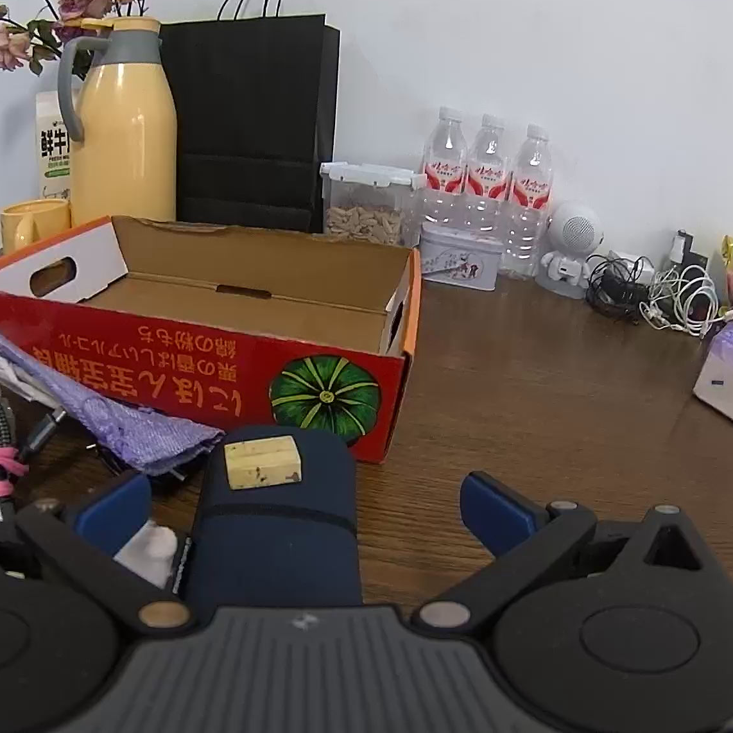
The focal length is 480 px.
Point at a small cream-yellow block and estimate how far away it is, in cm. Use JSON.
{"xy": [268, 461], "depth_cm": 20.1}
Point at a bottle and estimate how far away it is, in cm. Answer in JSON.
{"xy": [525, 210], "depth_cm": 58.5}
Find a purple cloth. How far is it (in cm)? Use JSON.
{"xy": [154, 441], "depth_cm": 20.6}
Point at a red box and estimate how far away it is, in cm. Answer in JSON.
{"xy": [211, 294], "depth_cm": 47.4}
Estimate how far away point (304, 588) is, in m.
0.160
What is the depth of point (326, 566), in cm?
17.0
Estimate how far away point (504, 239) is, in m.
0.613
